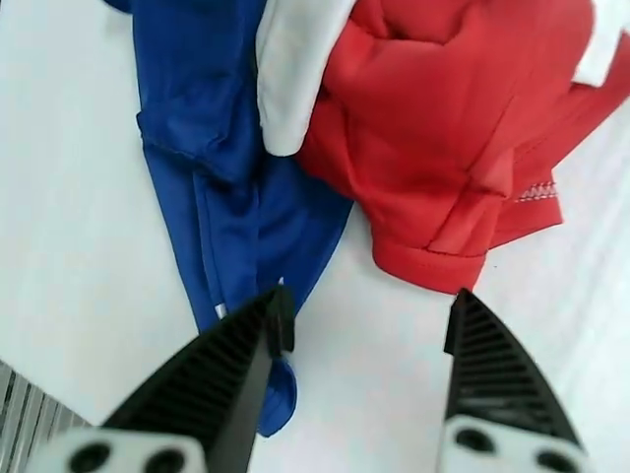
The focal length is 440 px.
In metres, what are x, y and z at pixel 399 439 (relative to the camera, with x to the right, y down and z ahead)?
(0.039, 0.094, 0.208)

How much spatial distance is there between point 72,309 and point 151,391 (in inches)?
8.88

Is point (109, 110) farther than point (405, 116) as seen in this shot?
Yes

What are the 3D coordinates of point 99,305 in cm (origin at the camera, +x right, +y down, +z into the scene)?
(-13.0, 4.2, 27.0)

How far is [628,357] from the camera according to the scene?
175 millimetres

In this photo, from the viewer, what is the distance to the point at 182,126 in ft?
0.67

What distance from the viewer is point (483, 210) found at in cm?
17.0

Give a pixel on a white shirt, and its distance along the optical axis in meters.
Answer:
(295, 68), 0.162 meters

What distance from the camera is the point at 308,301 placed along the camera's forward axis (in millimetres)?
224

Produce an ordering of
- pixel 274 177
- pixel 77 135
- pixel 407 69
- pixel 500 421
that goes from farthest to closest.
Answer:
pixel 77 135 → pixel 274 177 → pixel 407 69 → pixel 500 421

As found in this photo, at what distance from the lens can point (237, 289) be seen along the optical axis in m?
0.21

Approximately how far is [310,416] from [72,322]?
6.41 inches

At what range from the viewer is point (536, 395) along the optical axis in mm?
87

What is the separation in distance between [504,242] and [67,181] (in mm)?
255

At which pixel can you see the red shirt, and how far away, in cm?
(443, 129), 13.4 cm

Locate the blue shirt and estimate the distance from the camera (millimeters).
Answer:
(217, 168), 203 millimeters

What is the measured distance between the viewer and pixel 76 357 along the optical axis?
277mm

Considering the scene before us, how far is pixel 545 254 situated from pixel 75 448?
0.18 metres

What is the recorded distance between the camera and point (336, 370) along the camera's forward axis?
0.717 feet

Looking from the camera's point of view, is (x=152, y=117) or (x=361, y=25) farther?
(x=152, y=117)
